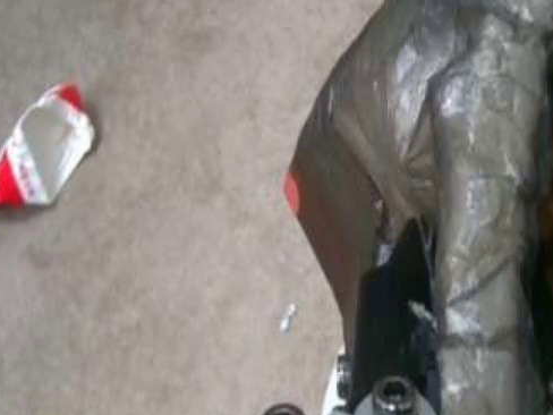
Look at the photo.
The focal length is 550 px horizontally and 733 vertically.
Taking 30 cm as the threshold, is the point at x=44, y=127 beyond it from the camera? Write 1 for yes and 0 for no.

1

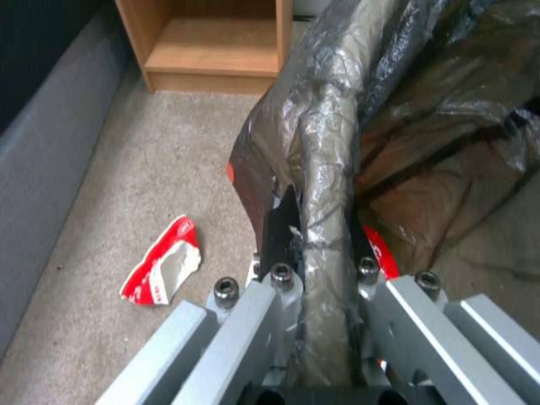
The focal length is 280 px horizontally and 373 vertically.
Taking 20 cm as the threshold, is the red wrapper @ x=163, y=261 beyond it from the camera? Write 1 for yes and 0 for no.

1

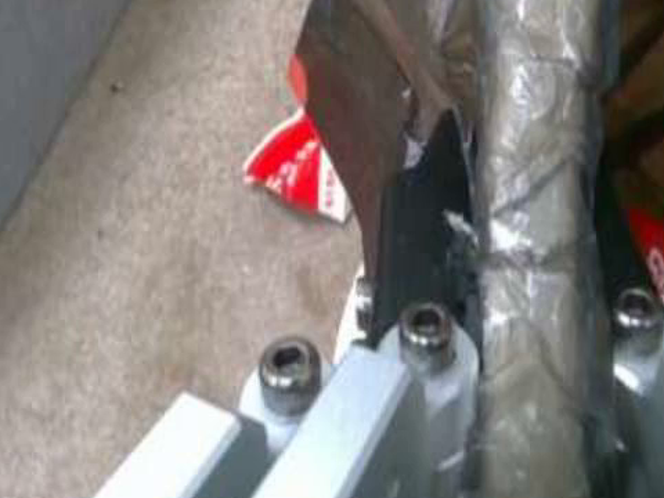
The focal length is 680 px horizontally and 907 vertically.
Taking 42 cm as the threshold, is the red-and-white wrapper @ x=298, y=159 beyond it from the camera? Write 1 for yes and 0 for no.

1

